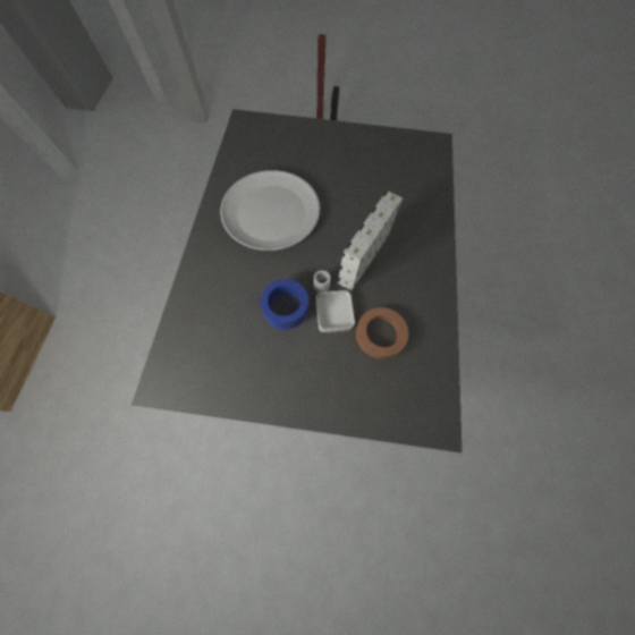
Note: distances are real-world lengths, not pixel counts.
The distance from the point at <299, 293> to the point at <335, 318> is 10.4cm.
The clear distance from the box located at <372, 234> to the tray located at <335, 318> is 1.6cm.
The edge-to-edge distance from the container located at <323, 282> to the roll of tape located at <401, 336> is 10.8cm.
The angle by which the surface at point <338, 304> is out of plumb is 90°.
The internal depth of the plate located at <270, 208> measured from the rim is 1.7cm.
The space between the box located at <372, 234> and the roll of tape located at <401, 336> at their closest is 7.1cm.
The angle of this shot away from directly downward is 21°.
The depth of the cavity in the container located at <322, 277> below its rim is 4.2cm.
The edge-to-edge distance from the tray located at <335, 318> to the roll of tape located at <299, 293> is 2.0cm.
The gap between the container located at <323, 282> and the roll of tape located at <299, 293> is 3.1cm.
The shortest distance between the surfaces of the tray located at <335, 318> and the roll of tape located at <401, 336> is 0.9cm.
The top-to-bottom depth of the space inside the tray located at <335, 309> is 1.9cm.
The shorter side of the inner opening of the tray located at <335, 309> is 7.8cm.
